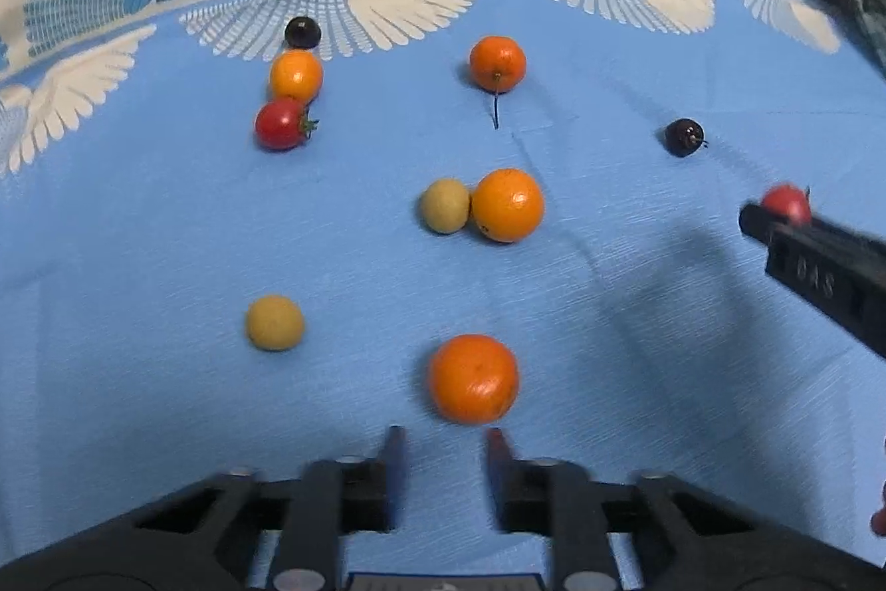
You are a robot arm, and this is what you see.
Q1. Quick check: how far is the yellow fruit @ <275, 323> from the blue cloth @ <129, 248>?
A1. Estimated: 11.4 cm.

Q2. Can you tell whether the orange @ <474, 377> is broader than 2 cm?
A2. yes

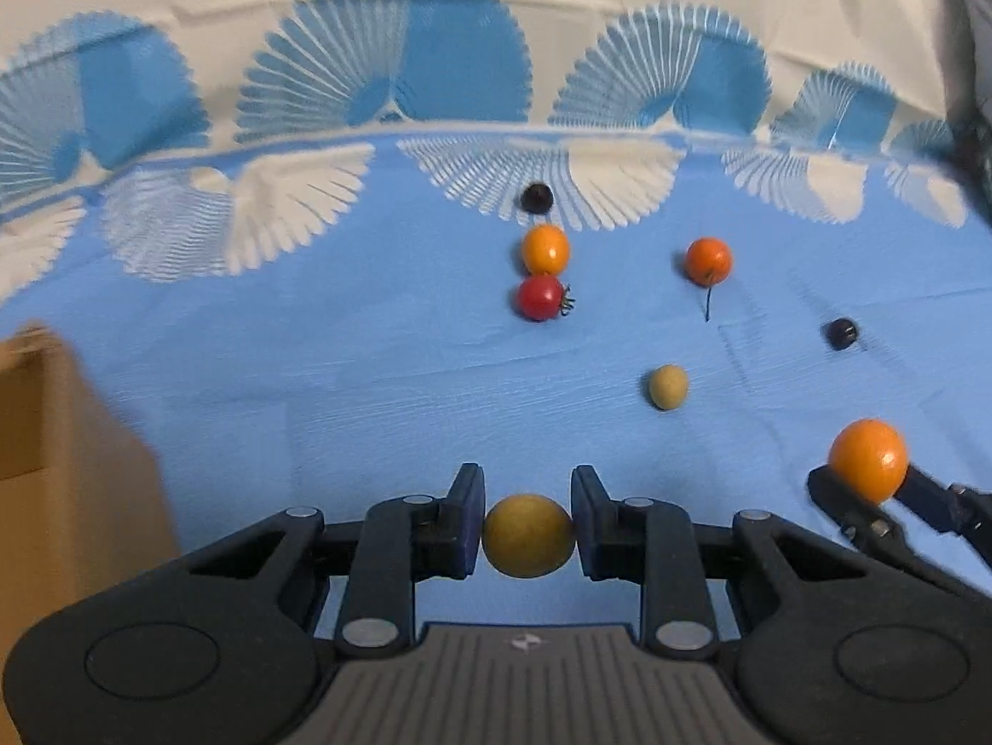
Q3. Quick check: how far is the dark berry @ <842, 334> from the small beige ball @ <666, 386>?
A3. Estimated: 18.9 cm.

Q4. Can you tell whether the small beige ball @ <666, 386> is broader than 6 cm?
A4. no

